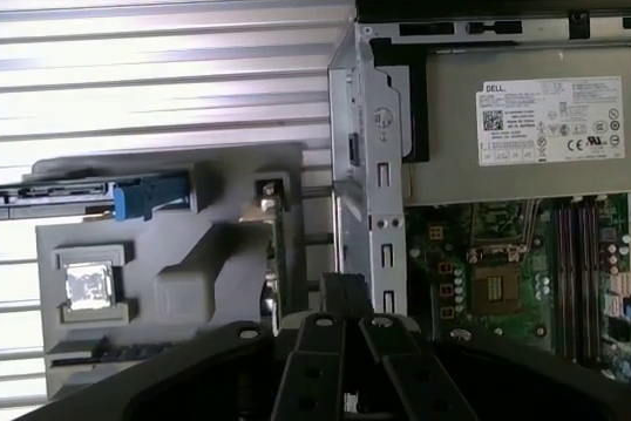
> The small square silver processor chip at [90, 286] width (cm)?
3.6
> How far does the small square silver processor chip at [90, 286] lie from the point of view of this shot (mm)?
362
